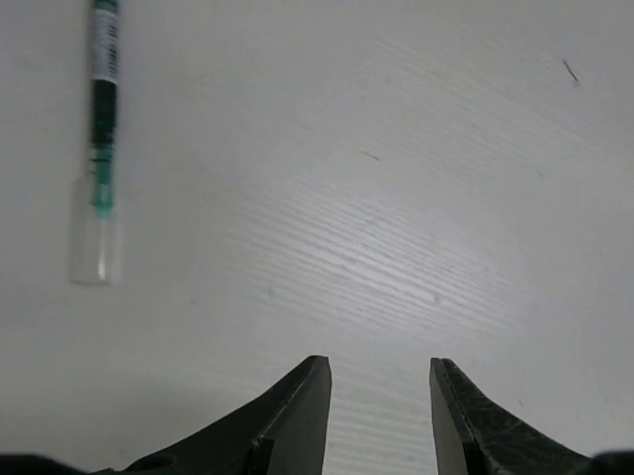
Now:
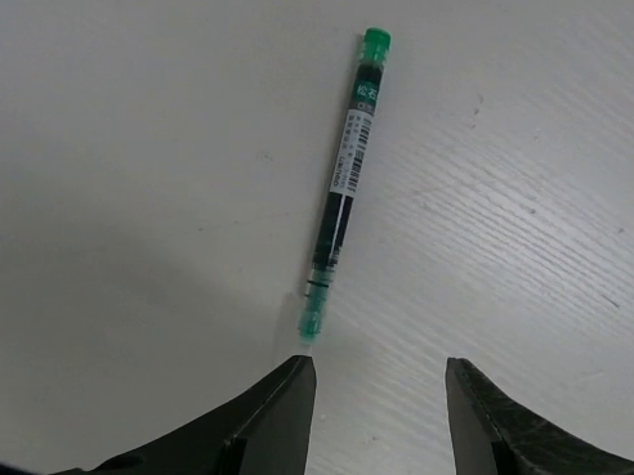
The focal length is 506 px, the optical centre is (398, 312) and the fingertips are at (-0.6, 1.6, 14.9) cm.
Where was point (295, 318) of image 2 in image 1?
[86, 195]
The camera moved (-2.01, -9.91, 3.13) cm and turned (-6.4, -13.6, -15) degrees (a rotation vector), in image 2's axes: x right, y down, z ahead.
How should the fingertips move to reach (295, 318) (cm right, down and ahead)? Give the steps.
In image 1: (86, 195)
Lens distortion: small
Corrected for the turn = (86, 195) rotated by (6.4, 13.6, 15) degrees = (267, 91)
Shift in y = 91 - 318 = -227 px
Pixels from centre = 91 - 312 = -221 px
Depth = (focal length · move down - pixels from centre · move ahead) / shift = (506 · (-9.91) - (-221) · 3.13) / (-227) = (-5014.46 - (-691.73)) / (-227) = -4322.73 / (-227) = 19.0 cm
Right of the camera = (x - centre x) · depth / focal length = (295 - 398) · 19.0 / 506 = -3.9 cm
Down from the camera = (y - centre y) · depth / focal length = (318 - 312) · 19.0 / 506 = 0.2 cm
Offset = (right, down, depth) - fingertips = (-3.9, 0.2, 19.0) - (-0.6, 1.6, 14.9) = (-3.3, -1.4, 4.1) cm
If I closed now, would that point be between the fingertips? no
